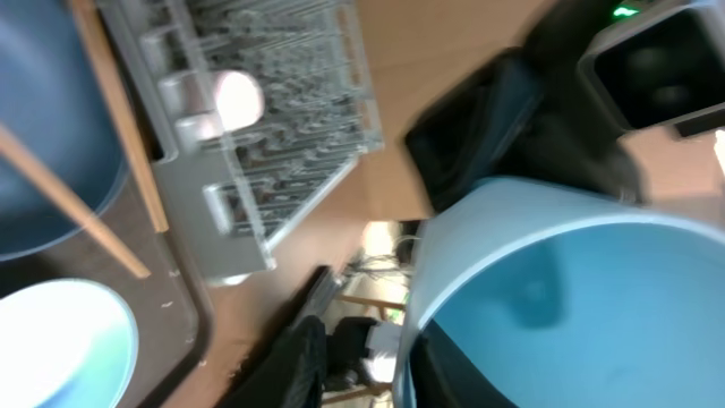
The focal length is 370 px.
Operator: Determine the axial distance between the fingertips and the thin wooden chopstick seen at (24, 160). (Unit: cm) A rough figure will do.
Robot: 17 cm
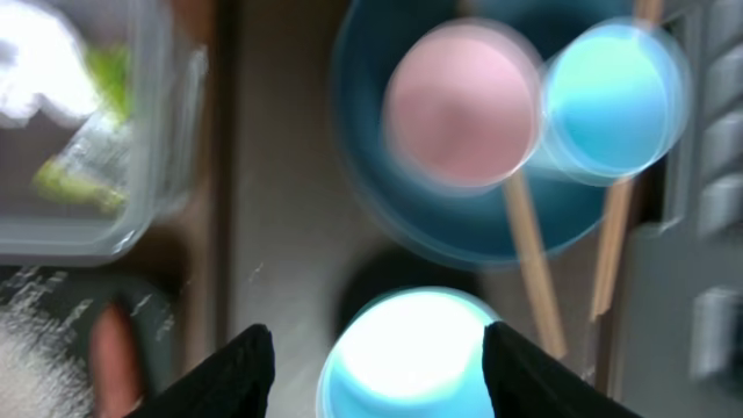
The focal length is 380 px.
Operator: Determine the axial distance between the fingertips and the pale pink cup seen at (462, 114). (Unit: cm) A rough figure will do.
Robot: 11 cm
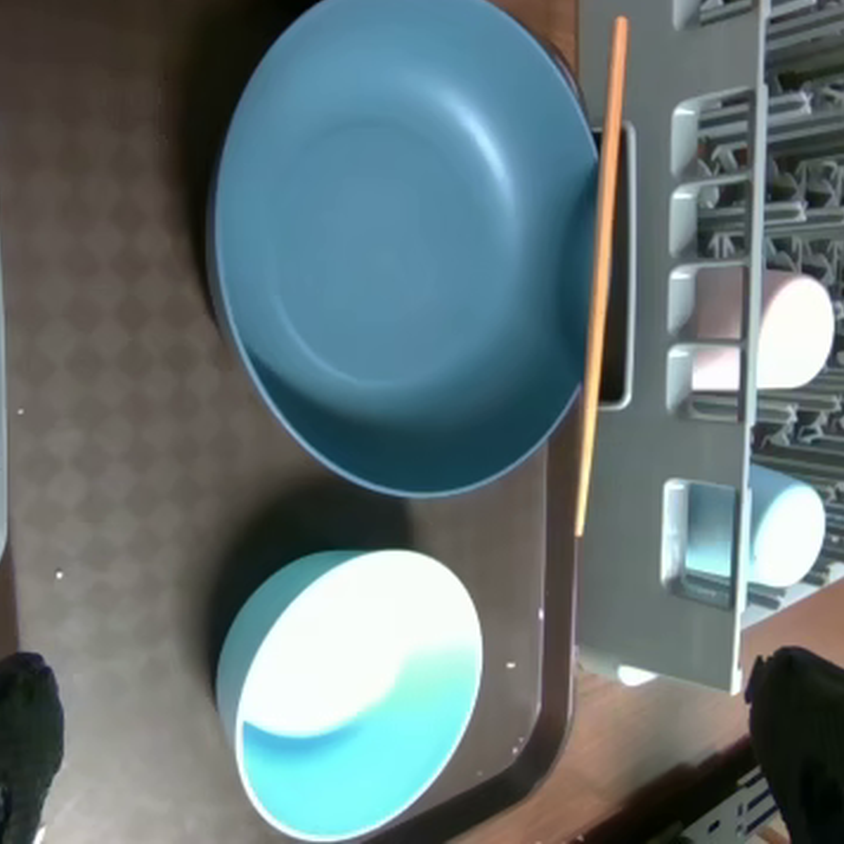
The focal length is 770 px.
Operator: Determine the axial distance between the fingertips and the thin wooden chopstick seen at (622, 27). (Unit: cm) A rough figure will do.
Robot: 32 cm
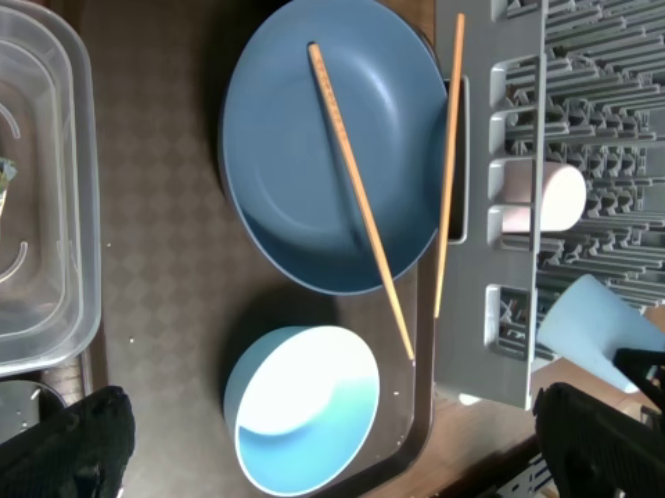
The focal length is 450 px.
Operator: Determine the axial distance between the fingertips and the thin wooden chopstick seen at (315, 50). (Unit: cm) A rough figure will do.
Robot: 28 cm
